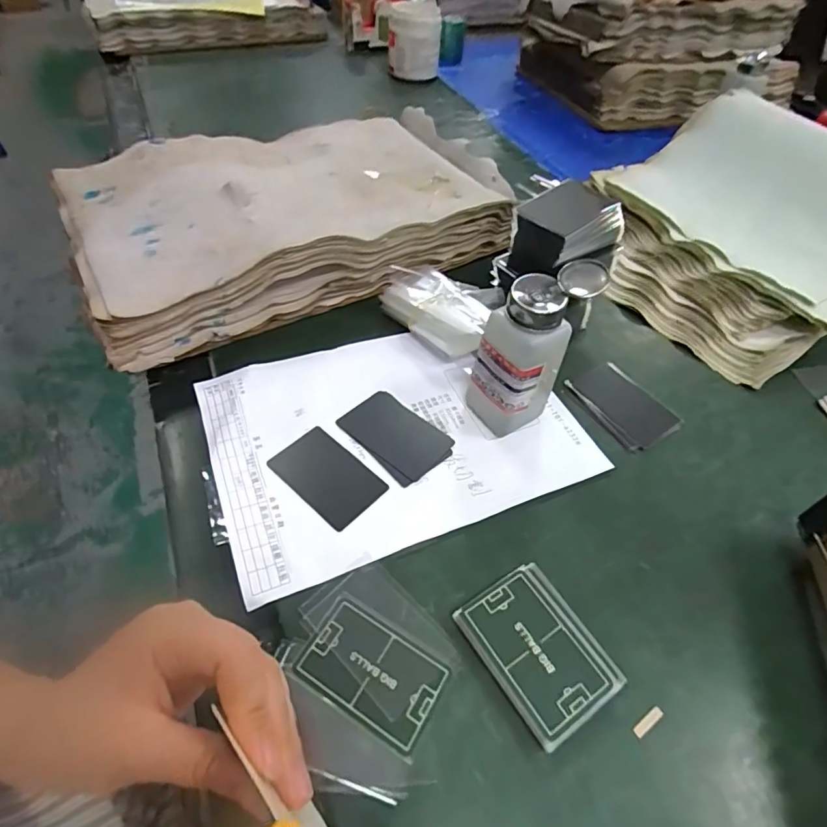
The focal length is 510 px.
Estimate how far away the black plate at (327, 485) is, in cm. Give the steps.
Endpoints: (293, 442), (365, 510)
Actual size ≈ 7.7 cm
Apparent size = √((365 - 293)² + (510 - 442)²) = 99 px
Distance from the camera = focal length · actual size / apparent size = 510 · 7.7 / 99 = 39.7 cm
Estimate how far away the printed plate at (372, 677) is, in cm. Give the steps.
Endpoints: (312, 635), (427, 720)
Actual size ≈ 8.6 cm
Apparent size = √((427 - 312)² + (720 - 635)²) = 143 px
Distance from the camera = focal length · actual size / apparent size = 510 · 8.6 / 143 = 30.7 cm
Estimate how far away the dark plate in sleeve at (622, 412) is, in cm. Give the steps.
Endpoints: (588, 370), (659, 441)
Actual size ≈ 9.2 cm
Apparent size = √((659 - 588)² + (441 - 370)²) = 100 px
Distance from the camera = focal length · actual size / apparent size = 510 · 9.2 / 100 = 46.9 cm
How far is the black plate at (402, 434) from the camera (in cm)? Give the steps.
Endpoints: (362, 402), (433, 468)
Actual size ≈ 8.2 cm
Apparent size = √((433 - 362)² + (468 - 402)²) = 97 px
Distance from the camera = focal length · actual size / apparent size = 510 · 8.2 / 97 = 43.1 cm
